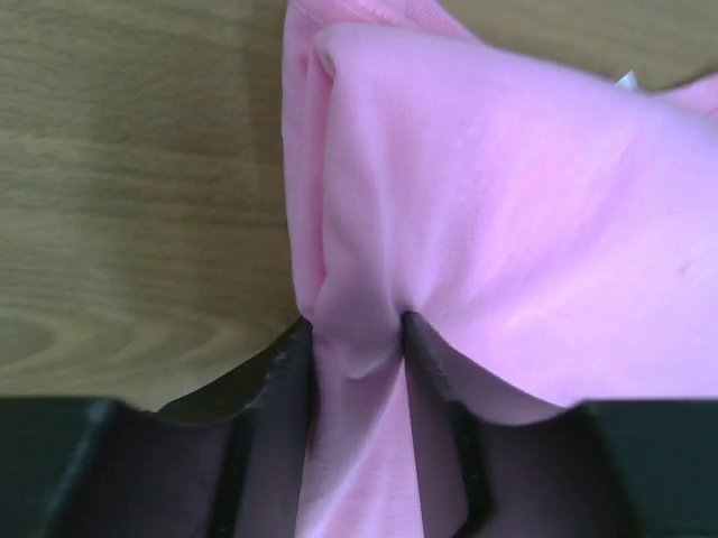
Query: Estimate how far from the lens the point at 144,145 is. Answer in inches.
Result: 4.9 inches
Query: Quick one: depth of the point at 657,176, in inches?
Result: 6.4 inches
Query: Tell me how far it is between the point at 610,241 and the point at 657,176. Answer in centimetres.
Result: 3.0 centimetres
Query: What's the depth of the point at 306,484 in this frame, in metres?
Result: 0.146 metres
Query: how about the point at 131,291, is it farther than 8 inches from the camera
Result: No
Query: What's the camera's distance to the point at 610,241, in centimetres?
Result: 16.7 centimetres
